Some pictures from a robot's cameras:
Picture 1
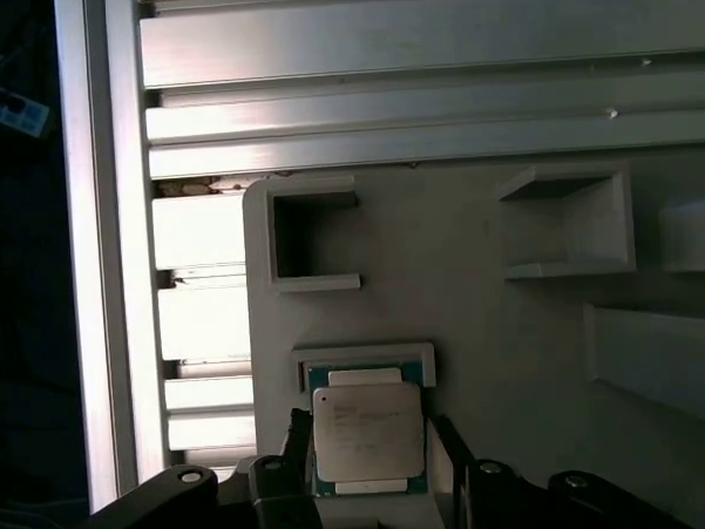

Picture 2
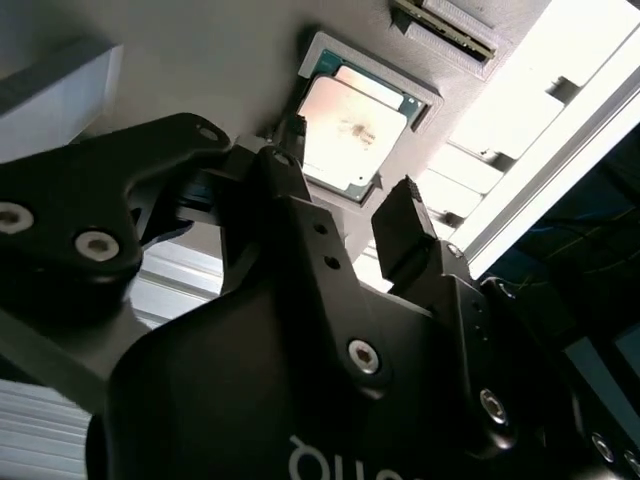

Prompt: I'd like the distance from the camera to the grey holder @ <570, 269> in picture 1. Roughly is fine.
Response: 0.16 m

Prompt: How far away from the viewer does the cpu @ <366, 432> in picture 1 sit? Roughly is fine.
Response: 0.18 m

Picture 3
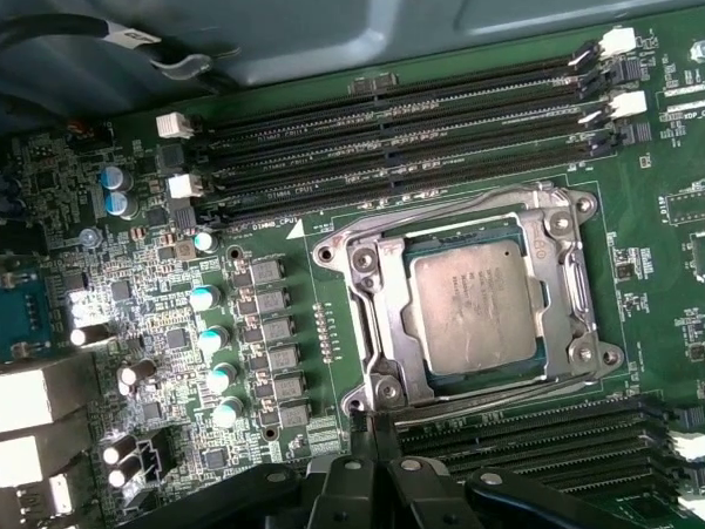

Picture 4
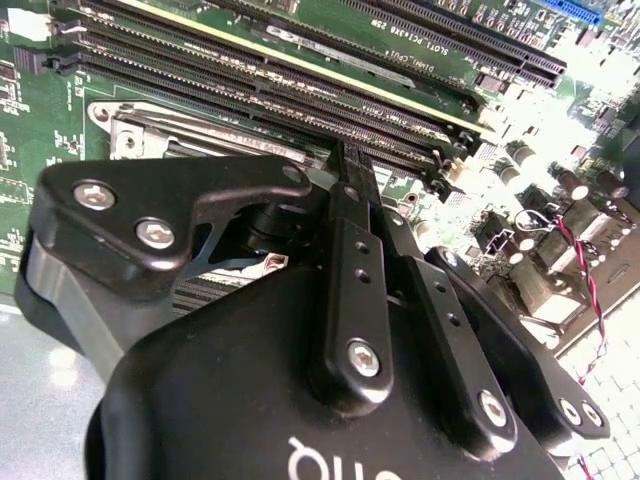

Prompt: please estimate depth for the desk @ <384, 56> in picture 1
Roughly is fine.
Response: 0.20 m

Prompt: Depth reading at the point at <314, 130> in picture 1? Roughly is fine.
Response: 0.21 m

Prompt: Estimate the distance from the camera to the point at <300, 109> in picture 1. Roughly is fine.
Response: 0.20 m

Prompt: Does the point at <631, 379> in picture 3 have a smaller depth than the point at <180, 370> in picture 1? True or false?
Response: true

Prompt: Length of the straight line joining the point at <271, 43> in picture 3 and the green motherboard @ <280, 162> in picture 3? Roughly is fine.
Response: 0.04 m

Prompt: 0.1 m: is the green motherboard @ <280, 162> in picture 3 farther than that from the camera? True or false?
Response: true

